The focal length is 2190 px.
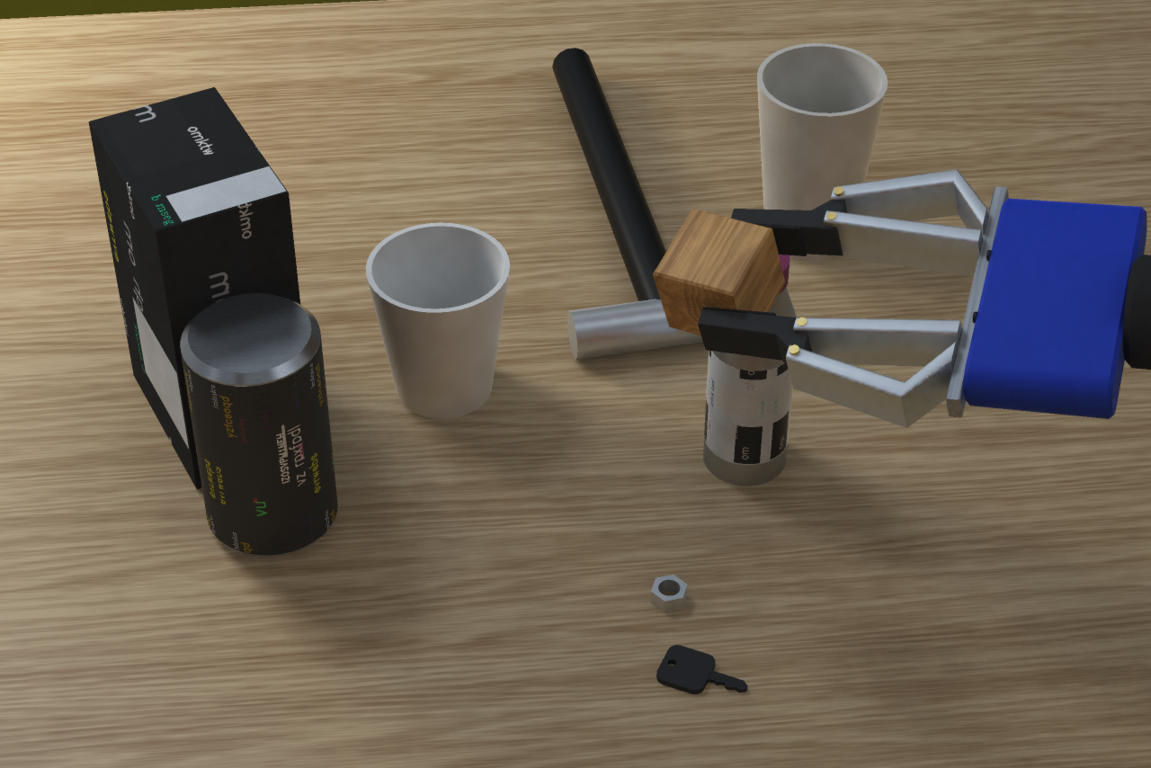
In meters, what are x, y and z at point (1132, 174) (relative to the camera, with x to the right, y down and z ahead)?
(0.339, -0.128, 1.333)

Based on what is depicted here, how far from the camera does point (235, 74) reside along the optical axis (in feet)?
4.638

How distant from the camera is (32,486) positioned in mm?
1129

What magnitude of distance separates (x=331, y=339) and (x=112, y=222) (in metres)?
0.158

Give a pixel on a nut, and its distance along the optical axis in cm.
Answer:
[669, 586], 107.2 cm

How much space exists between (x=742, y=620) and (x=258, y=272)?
0.288m

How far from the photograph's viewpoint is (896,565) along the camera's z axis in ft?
3.570

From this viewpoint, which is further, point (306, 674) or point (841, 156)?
point (841, 156)

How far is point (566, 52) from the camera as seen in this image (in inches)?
54.64

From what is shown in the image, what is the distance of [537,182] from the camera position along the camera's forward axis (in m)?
1.327

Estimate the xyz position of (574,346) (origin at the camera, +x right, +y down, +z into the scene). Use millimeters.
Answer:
(-1, -20, 1199)

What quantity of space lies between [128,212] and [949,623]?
44.4cm

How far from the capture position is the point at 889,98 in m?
1.394

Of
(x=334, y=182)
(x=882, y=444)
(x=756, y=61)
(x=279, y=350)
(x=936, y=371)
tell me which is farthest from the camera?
(x=756, y=61)

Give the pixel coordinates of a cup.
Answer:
(816, 139)

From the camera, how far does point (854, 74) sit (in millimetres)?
1241

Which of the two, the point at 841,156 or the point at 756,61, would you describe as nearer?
the point at 841,156

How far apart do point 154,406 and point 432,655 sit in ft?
0.752

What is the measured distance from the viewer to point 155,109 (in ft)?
3.571
